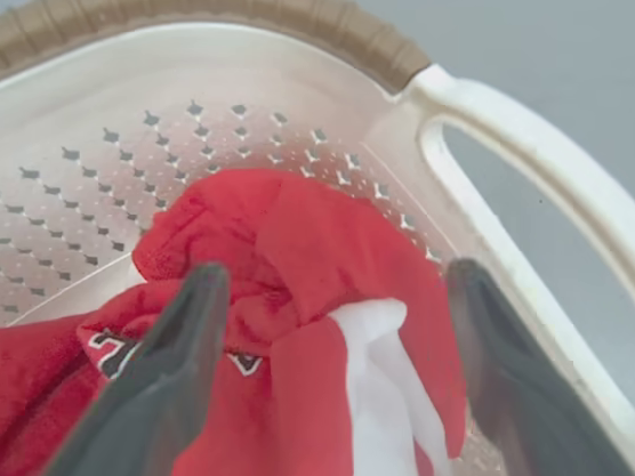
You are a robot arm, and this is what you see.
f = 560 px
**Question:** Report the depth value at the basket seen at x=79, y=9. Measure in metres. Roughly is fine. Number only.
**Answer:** 0.13

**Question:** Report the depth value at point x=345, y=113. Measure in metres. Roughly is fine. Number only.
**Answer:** 0.17

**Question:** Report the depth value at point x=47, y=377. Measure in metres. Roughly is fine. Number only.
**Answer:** 0.17

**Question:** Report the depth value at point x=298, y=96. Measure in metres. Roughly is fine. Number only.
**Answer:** 0.17

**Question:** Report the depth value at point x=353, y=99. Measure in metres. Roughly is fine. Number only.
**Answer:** 0.16

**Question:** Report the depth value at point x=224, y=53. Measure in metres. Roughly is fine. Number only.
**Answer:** 0.15

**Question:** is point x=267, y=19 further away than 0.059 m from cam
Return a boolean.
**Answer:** true

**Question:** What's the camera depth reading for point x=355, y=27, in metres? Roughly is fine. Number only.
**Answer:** 0.14

